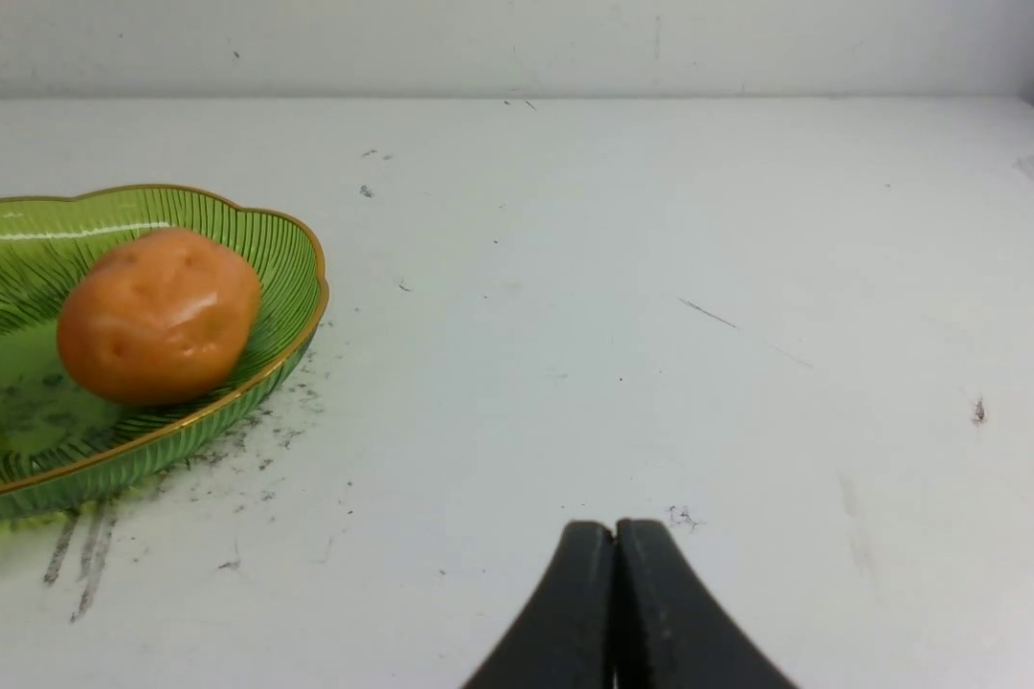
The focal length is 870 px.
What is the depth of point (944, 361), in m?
0.424
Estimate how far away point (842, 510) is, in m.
0.336
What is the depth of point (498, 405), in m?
0.386
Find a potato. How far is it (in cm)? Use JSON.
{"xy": [156, 313], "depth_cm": 34.7}
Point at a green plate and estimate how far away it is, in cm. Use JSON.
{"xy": [271, 240], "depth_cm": 44.0}
